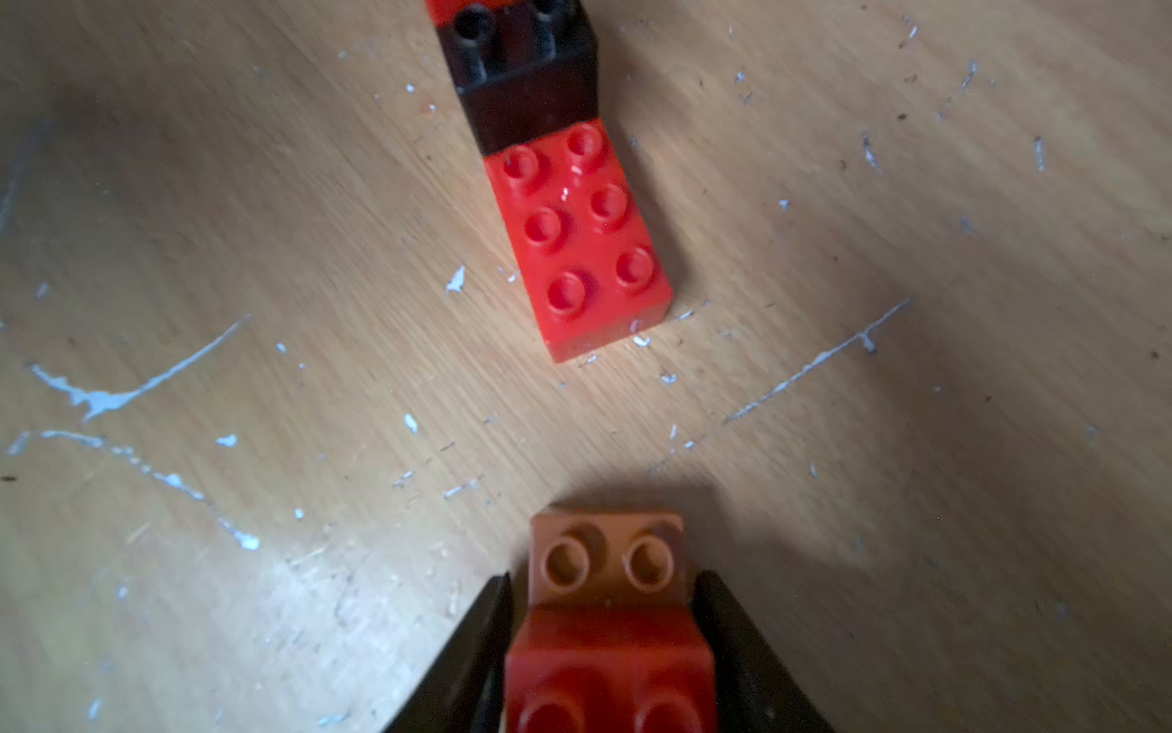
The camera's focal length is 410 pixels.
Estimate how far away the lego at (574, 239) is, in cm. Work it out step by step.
Physical span ≈ 3.1 cm
Endpoints: (517, 262), (639, 214)
Apparent span = √((639 − 517)² + (262 − 214)²) = 131 px
Depth = focal length × physical span / apparent span = 410 × 3.1 / 131 = 9.7 cm
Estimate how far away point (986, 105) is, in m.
0.125
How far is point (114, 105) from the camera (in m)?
0.126
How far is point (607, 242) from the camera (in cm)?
9.6
